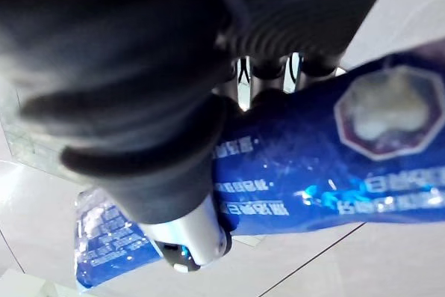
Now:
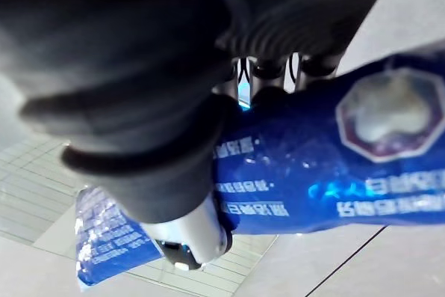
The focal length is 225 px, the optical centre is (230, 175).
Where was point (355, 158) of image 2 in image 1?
on the gripper
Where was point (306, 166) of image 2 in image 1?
moved
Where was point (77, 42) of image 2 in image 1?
on the gripper
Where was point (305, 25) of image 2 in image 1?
on the gripper
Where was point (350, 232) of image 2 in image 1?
hidden
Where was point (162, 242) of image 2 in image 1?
on the gripper
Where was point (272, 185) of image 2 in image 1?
moved
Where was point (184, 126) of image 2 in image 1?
on the gripper
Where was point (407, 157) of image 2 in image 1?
moved
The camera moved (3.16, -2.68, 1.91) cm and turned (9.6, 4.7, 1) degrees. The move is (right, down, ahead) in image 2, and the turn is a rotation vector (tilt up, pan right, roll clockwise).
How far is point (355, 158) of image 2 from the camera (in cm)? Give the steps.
In image 1: it moves with the camera, so can't triangulate
Depth by eye: about 6.3 cm
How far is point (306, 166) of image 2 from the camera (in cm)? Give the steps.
In image 1: it moved, so can't triangulate
Depth by eye: about 7.0 cm
